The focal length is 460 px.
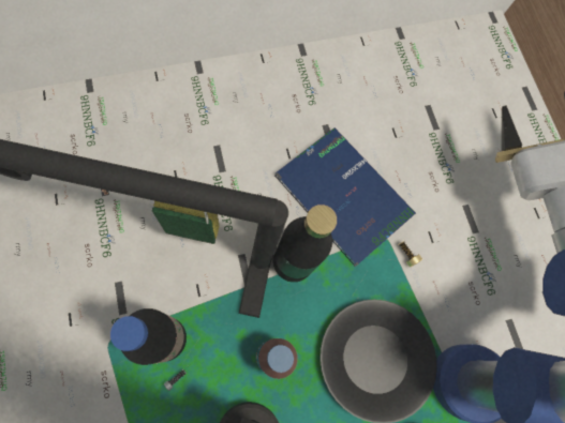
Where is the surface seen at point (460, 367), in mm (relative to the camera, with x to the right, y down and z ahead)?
(235, 207, 621)

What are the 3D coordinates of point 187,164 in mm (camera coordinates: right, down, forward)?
(-148, -73, 703)

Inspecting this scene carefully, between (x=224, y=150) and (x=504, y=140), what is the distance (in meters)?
0.392

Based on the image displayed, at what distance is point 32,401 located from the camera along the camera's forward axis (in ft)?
1.927

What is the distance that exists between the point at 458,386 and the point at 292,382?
0.217 meters

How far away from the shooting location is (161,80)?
74.0 cm

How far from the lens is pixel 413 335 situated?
2.132 ft

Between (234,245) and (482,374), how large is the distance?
36.0 centimetres

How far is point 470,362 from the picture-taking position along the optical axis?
61.9 centimetres

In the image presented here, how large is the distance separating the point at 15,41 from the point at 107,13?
13.4 centimetres

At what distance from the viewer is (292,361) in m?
0.535

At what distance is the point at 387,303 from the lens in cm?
65.2

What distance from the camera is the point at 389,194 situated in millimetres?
709

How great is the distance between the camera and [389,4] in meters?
0.750

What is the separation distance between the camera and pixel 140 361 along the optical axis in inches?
18.74

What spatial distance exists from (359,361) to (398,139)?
351 millimetres

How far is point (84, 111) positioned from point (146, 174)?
1.210ft

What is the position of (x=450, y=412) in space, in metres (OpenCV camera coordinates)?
(0.223, 0.268, 0.623)
